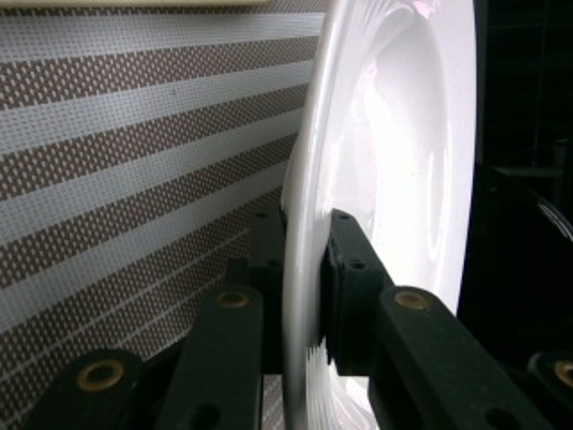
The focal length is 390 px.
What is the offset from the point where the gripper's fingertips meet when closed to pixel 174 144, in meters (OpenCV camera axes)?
(-0.044, -0.034, 0.028)

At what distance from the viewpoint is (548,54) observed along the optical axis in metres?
1.44

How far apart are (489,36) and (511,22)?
0.08 metres

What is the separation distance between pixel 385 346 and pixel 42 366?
101 millimetres

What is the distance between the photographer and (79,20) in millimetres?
110

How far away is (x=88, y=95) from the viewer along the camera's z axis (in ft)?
0.38

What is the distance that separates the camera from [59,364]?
4.50 inches

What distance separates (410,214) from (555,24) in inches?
63.70

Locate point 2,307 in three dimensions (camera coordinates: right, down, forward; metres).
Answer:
(-0.077, 0.025, 0.101)

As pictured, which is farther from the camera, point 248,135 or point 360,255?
point 248,135

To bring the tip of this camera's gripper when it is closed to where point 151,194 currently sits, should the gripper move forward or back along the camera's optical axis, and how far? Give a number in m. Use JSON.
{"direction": "forward", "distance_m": 0.022}

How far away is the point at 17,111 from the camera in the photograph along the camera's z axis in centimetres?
10.0

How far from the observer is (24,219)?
0.339ft

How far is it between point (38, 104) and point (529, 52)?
176.2 centimetres

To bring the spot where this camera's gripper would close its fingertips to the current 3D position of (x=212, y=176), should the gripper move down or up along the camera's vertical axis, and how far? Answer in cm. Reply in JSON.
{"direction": "up", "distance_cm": 2.4}

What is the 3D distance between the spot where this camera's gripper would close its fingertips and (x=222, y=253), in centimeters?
6.1

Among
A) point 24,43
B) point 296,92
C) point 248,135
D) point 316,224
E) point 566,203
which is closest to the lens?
point 316,224

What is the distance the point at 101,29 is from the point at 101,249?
2.70 inches

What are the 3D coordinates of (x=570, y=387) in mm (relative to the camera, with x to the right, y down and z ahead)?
(40, 25, 57)

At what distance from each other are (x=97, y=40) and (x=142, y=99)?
0.02m

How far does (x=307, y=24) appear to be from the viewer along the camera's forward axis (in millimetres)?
197

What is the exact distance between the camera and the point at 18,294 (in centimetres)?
10.4

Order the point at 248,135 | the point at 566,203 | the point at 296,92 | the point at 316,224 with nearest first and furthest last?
1. the point at 316,224
2. the point at 248,135
3. the point at 296,92
4. the point at 566,203

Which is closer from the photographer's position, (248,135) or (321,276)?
(321,276)

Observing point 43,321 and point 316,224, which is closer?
point 316,224

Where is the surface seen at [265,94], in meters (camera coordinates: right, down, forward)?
(-0.010, -0.055, 0.178)

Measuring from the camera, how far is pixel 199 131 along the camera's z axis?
0.15 m
